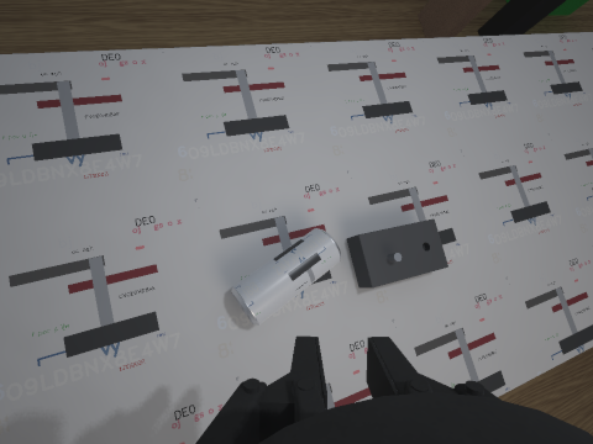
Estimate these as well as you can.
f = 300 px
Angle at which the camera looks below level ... 70°
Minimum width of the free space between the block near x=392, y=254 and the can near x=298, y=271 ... 3.2 centimeters
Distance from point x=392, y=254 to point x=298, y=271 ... 13.1 centimeters
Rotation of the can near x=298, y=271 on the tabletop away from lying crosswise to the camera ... 36°
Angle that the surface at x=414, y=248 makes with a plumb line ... 90°
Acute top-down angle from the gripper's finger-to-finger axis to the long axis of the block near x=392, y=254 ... 13°
